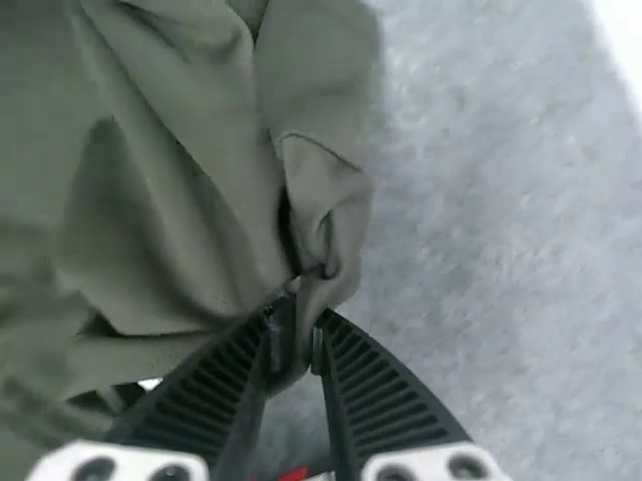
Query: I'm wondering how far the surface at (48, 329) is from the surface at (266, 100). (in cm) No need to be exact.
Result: 12 cm
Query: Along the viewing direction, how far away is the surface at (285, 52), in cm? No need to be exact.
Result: 18 cm
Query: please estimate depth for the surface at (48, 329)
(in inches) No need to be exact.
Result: 7 in
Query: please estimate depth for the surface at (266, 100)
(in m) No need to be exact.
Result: 0.18 m
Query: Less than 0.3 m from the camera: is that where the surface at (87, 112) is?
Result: Yes
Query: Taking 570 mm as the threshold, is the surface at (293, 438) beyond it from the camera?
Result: No
